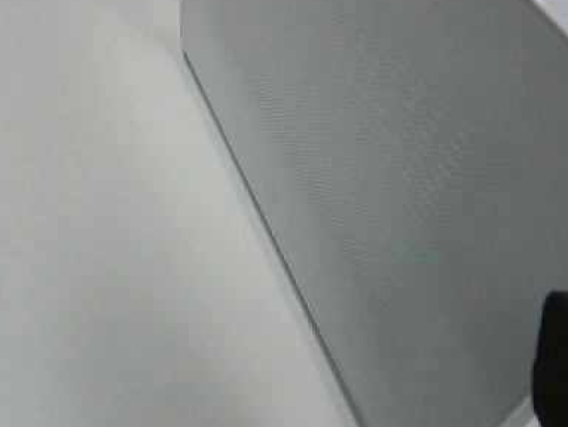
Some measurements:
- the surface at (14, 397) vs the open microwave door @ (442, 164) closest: The open microwave door @ (442, 164).
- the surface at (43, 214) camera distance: 0.435 m.
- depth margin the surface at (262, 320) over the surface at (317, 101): 0.076 m.
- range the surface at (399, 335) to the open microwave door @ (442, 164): 0.093 m.
